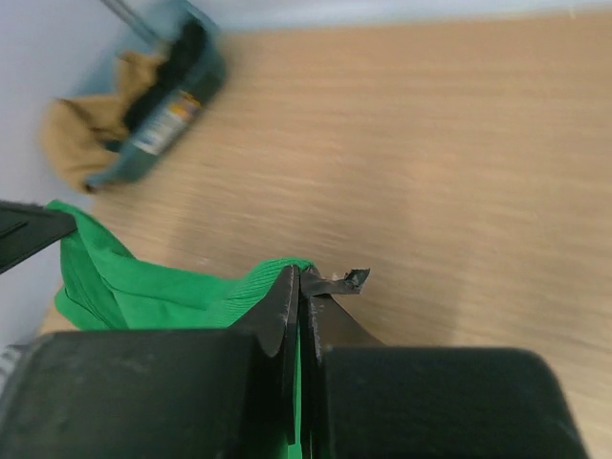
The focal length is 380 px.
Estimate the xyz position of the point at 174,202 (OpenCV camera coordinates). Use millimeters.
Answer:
(-232, -47, 653)

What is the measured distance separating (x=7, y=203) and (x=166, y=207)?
0.380 m

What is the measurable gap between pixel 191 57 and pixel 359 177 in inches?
13.61

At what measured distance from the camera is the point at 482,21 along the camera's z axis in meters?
0.511

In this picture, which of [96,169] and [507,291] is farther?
[96,169]

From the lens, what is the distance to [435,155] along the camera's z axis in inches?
19.12

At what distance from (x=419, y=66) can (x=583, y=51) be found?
7.62 inches

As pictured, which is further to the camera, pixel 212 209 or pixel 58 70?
pixel 58 70

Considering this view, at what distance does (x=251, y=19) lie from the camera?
2.287ft

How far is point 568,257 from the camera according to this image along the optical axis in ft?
1.298

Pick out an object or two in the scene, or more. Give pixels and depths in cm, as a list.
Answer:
- black cloth [183,57]: 61.6 cm

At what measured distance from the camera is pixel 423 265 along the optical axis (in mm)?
455

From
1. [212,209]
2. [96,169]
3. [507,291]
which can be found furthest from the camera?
[96,169]

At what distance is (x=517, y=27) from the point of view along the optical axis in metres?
0.489

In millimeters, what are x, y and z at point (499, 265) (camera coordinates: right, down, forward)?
(217, 41, 421)

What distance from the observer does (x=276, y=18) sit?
672mm

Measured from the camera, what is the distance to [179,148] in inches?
26.93

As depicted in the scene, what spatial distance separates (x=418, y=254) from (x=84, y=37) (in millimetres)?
779
